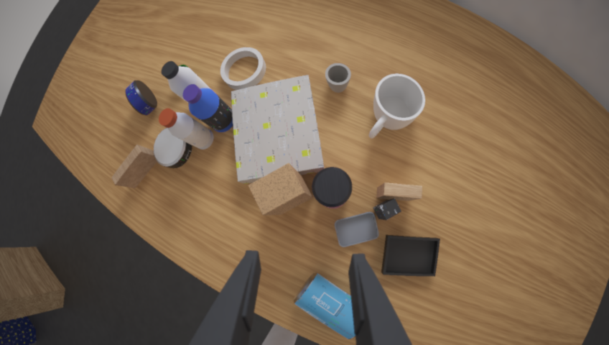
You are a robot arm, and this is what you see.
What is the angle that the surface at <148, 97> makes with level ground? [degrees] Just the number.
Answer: 89
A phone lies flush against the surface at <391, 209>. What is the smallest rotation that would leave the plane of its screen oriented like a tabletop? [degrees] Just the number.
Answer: 0
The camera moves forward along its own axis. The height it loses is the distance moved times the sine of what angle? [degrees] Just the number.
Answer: 79
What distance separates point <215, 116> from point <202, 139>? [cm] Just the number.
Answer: 6.3
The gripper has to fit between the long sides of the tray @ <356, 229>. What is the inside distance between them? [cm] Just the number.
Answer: 4.5
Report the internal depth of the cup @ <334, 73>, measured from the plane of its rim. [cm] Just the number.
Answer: 4.3
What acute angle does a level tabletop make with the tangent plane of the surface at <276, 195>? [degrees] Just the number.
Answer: 0
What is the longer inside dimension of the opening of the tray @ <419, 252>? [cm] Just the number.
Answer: 9.0
